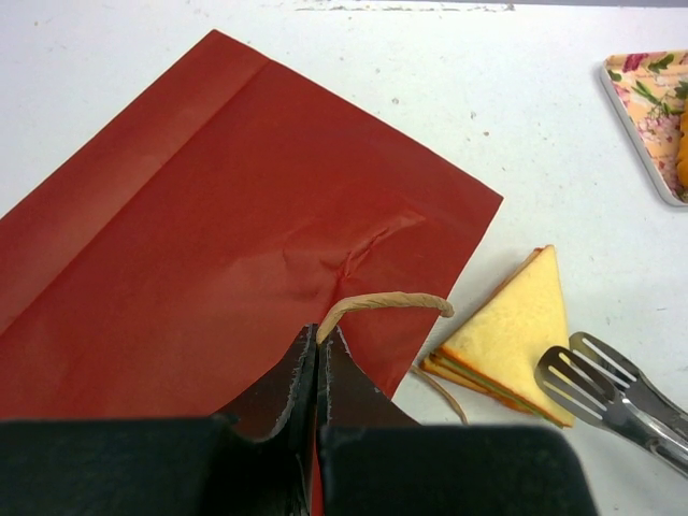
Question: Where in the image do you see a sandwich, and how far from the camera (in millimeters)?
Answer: (516, 328), 336 millimeters

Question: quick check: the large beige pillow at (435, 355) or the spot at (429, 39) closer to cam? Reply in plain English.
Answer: The camera can't see the large beige pillow from here.

